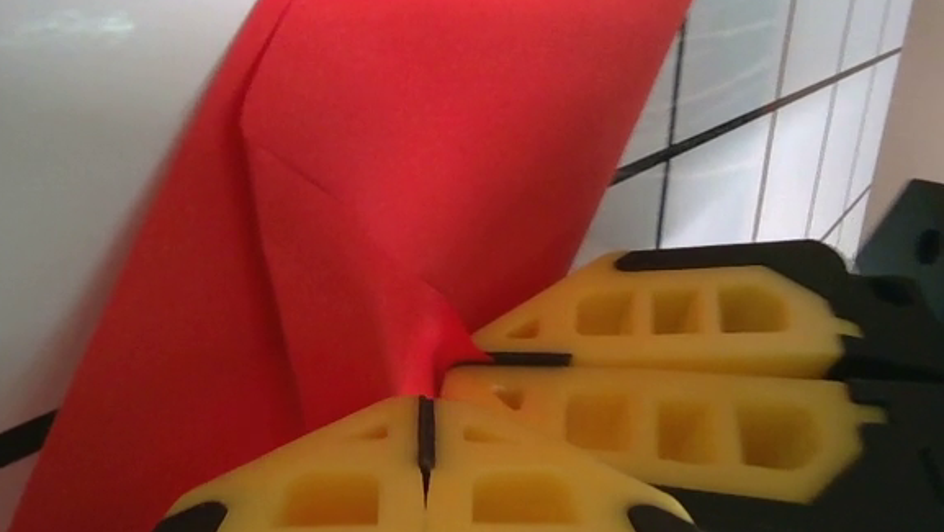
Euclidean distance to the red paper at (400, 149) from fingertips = 1.6 inches.
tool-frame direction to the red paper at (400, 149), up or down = Up.
